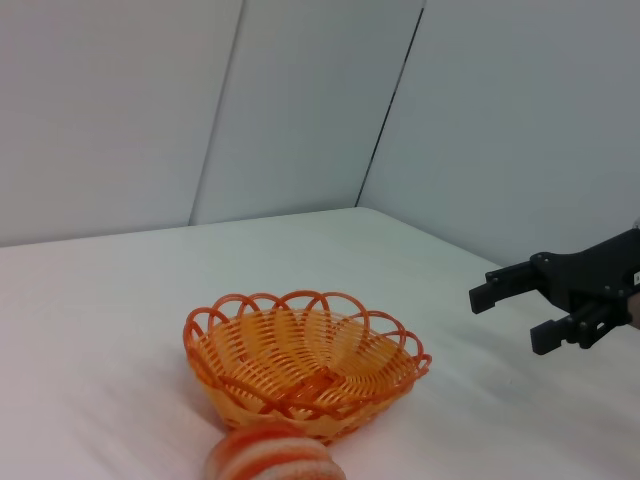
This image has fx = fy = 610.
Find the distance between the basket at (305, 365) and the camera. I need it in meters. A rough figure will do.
0.41 m
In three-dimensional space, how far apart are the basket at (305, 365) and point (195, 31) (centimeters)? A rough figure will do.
30 cm
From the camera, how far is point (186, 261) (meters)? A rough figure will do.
0.53 m
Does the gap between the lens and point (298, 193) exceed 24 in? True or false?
true
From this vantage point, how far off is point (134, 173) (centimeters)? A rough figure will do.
53 cm
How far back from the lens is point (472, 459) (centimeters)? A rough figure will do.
38 cm
